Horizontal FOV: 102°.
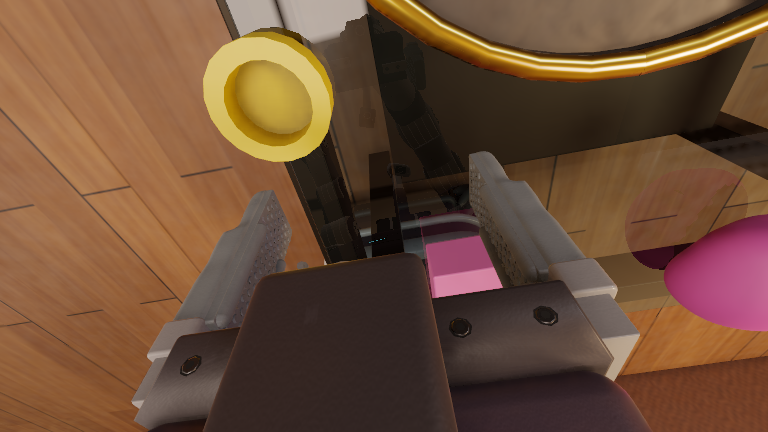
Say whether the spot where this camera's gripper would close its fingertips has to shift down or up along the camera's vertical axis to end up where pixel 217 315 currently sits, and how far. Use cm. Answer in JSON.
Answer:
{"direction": "down", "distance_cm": 4.1}

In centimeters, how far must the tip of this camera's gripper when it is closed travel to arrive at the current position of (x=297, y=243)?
78.9

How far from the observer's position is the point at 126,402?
1.44 meters

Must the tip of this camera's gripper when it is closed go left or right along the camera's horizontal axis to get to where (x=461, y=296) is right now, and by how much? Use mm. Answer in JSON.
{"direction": "right", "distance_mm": 23}

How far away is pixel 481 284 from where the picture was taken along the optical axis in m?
0.29

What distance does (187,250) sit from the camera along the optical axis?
0.90m

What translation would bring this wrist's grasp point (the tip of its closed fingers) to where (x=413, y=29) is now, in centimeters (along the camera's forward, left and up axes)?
(2.2, -2.2, 9.7)

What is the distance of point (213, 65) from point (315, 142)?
0.242 ft

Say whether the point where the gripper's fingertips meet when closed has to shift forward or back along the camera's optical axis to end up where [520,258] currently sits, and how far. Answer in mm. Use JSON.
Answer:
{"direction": "back", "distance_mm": 65}

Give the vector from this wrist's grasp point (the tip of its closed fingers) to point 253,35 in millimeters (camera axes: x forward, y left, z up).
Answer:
(27, 73, 97)

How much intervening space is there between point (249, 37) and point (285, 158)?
3.03 inches

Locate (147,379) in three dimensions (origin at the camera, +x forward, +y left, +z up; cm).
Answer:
(8.2, 6.2, -4.3)

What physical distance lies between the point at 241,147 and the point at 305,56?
0.255ft

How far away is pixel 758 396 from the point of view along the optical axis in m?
1.39

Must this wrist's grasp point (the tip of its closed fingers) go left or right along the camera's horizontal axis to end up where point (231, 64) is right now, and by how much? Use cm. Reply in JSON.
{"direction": "left", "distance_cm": 8.6}

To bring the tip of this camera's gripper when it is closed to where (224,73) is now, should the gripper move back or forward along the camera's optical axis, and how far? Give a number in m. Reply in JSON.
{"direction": "forward", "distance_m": 0.032}

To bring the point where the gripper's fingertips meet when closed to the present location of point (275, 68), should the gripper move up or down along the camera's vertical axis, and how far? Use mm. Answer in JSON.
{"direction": "up", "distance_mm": 89}

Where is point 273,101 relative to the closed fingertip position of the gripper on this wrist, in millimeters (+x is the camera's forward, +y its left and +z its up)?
(65, 74, 71)

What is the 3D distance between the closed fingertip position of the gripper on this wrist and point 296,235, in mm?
769

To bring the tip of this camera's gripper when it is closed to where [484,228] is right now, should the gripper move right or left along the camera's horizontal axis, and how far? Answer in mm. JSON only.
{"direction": "right", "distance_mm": 49}
